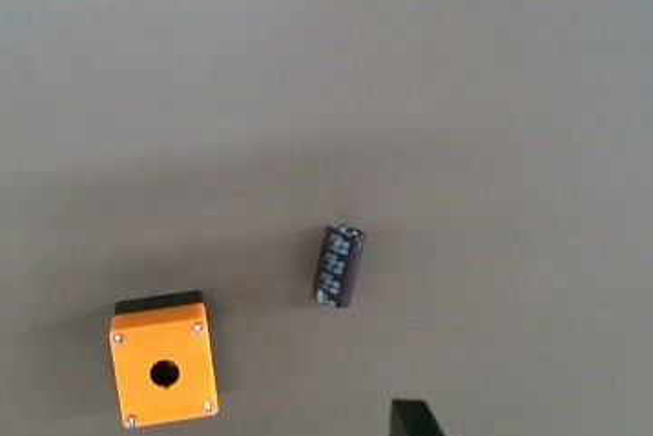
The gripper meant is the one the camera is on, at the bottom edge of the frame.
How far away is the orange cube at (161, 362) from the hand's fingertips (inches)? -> 15.0 in.
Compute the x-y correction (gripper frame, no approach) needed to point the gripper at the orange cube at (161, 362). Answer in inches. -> Left 1.7 in / down 5.3 in.
